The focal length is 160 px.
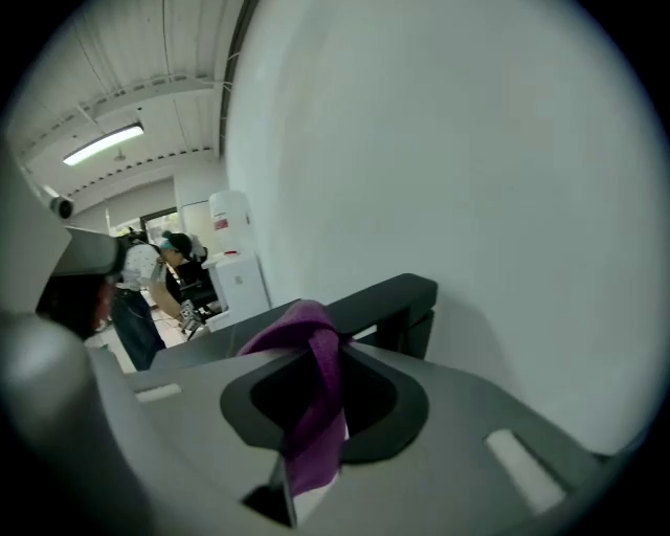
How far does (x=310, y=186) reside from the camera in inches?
12.77

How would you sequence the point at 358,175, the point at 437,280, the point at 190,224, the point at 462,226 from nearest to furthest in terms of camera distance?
the point at 462,226 < the point at 437,280 < the point at 358,175 < the point at 190,224

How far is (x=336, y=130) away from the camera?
0.705 feet

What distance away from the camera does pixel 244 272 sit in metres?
1.061

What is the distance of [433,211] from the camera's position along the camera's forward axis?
14.9cm

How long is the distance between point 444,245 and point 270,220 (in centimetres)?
65.4

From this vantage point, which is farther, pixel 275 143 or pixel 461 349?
pixel 275 143

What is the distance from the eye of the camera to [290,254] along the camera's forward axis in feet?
1.754

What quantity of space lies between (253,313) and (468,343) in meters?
1.344

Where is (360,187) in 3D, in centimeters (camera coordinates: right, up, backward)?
(3.7, 11.5, -21.9)

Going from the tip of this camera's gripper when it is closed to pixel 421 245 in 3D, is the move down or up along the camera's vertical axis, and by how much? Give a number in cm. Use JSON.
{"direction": "up", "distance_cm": 7.7}

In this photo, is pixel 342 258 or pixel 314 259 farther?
pixel 314 259

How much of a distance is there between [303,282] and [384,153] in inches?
16.71

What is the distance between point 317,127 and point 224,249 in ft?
3.735

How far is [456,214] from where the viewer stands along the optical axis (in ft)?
0.426

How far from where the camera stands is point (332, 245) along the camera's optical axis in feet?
1.051

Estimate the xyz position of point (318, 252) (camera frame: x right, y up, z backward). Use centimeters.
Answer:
(-4.0, 3.1, -37.3)

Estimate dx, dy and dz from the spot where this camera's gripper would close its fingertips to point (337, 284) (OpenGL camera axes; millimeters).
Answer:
(11, 12, -239)

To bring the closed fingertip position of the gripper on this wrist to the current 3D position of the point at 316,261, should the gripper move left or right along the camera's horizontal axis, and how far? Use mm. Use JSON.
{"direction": "left", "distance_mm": 41}

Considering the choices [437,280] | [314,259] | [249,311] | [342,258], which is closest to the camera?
[437,280]

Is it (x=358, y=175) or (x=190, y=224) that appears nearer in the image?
(x=358, y=175)

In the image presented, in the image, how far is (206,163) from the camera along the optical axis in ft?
8.422

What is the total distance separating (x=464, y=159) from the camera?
10.6cm

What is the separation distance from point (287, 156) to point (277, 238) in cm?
31.9

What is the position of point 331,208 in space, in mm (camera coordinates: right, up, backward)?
(-8, 107, -288)

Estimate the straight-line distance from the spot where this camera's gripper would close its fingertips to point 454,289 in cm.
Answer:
14.7

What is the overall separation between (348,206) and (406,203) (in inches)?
4.18
